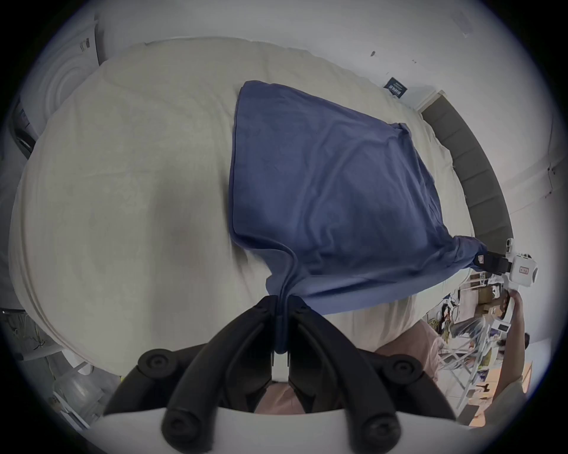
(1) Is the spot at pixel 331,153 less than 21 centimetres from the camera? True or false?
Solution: false
